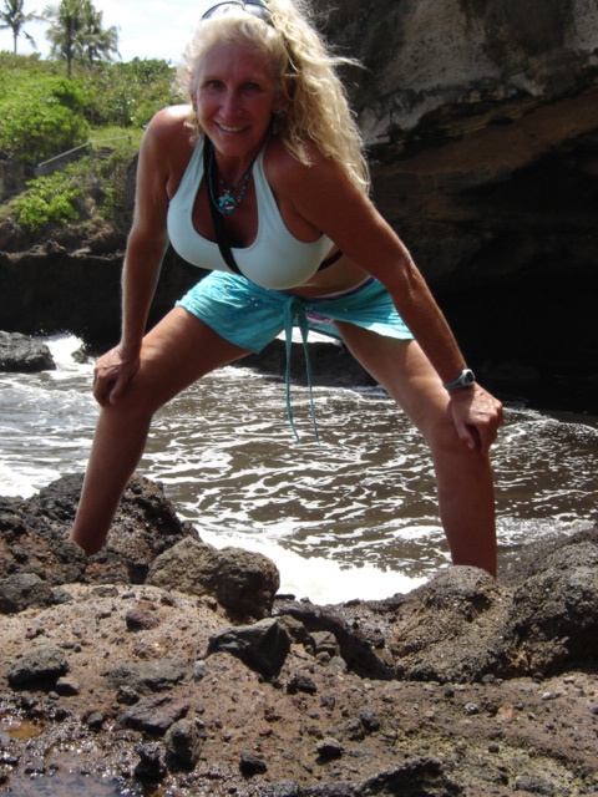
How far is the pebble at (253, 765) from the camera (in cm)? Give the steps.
Edge pixels: (238, 765), (266, 765)
True size ≈ 5.4 cm
Apparent size = 266 − 238 = 28 px
Focal length ≈ 1070 px
Depth = focal length × true size / apparent size = 1070 × 5.4 / 28 = 206.4 cm
